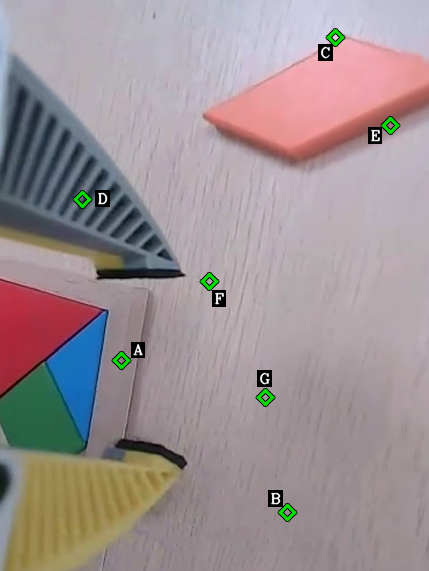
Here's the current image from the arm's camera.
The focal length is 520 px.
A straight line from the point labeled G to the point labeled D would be 8.8 centimetres long.
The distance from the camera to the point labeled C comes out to 15.3 centimetres.
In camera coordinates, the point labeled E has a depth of 14.3 centimetres.
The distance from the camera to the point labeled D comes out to 9.5 centimetres.
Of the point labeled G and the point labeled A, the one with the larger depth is the point labeled A.
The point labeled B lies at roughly 15.2 centimetres from the camera.
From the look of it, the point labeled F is 17.0 centimetres from the camera.
